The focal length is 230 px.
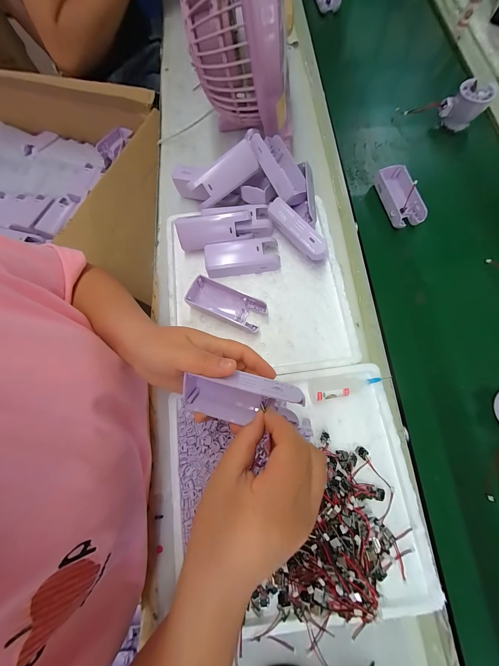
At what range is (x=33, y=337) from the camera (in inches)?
7.81

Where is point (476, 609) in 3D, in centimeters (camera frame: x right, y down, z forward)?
(55.6, 67.9, 56.8)

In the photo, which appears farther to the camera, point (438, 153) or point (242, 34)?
point (438, 153)

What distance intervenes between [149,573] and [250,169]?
0.539m

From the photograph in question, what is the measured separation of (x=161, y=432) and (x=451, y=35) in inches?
40.44

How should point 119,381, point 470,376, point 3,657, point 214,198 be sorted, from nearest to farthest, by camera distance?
point 3,657, point 119,381, point 214,198, point 470,376

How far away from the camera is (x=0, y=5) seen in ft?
4.482

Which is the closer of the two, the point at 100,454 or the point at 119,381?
the point at 100,454

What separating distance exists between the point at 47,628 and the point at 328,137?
70.3cm

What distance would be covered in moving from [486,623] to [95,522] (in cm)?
93.3

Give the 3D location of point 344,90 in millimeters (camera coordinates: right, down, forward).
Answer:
(506, -1290, 1230)

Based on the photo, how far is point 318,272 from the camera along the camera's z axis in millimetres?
348

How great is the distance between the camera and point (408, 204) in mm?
384

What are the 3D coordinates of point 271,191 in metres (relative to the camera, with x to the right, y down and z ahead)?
(0.035, -0.218, 0.356)

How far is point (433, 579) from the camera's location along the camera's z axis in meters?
0.240

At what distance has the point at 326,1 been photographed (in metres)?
0.546

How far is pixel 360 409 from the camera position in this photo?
0.293m

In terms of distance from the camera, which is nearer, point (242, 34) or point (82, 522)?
point (82, 522)

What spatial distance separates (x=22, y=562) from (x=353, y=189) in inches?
23.35

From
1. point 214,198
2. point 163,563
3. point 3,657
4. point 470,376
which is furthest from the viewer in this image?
point 470,376

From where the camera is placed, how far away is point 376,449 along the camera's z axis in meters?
0.279

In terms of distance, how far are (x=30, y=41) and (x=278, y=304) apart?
2702 mm

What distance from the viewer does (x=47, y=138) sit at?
60.8 cm
